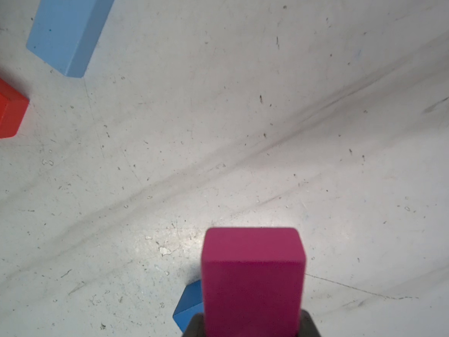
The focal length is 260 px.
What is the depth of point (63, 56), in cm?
16.2
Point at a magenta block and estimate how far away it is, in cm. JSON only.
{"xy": [253, 260], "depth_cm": 6.6}
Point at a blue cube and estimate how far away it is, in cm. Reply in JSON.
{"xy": [195, 303], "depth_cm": 18.8}
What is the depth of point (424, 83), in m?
0.169
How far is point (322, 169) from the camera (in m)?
0.187
